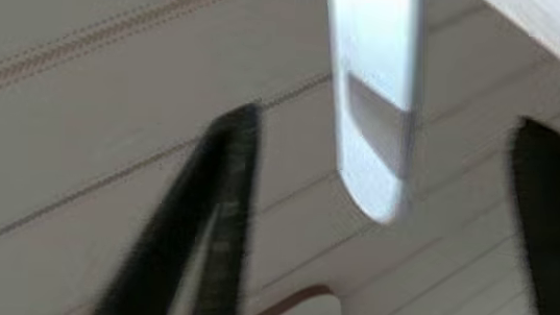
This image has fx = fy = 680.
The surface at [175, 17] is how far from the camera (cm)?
Approximately 46.8 cm.

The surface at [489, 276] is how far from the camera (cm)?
Approximately 107.4 cm.

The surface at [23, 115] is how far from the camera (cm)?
Approximately 44.9 cm.

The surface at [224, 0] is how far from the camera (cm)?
Approximately 48.1 cm.

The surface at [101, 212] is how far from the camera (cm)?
Approximately 53.9 cm.

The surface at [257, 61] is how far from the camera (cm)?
Approximately 53.2 cm.

